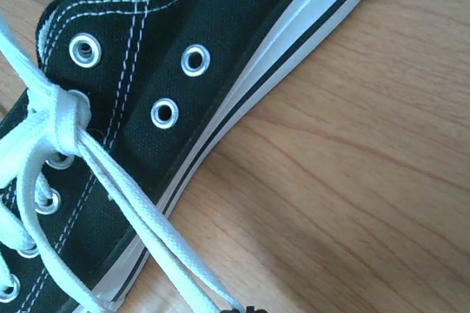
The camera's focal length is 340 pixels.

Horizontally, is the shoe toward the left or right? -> Left.
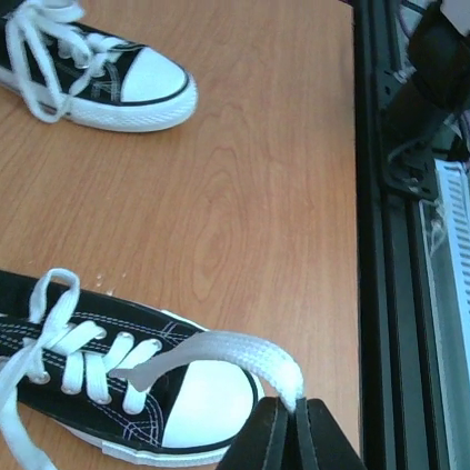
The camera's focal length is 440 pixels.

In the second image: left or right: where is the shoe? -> Left.
